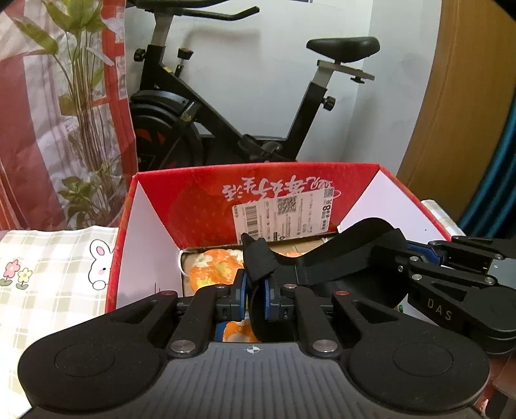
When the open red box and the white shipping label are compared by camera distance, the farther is the white shipping label.
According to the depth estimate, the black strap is 19 centimetres from the camera.
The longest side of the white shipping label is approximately 13 centimetres.
